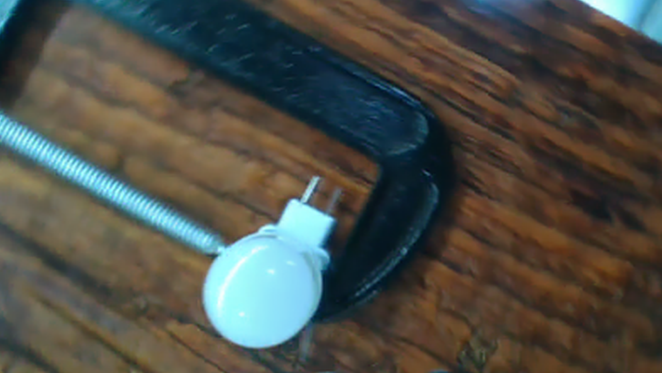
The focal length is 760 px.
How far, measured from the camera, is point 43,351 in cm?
45.3

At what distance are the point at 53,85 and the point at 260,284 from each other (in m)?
0.200

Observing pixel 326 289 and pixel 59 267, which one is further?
pixel 59 267

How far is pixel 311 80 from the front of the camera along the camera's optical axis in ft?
1.412

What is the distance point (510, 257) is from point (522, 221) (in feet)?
0.071

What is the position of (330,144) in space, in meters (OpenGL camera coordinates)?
(0.000, 0.024, -0.442)

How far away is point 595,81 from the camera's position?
43.1cm

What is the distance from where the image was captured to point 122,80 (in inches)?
17.75

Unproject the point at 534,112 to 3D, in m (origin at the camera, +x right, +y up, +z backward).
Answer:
(0.118, 0.043, -0.434)

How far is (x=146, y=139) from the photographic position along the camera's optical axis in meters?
0.450

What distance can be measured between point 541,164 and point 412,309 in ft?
0.368

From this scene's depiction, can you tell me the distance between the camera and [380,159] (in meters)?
0.426

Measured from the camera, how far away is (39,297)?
17.86 inches

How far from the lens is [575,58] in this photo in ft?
1.419

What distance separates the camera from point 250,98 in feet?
1.462

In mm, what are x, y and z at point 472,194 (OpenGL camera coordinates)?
(82, -5, -436)

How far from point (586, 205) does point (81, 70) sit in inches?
11.84

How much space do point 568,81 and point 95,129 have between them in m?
0.274

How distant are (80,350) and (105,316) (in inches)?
0.93
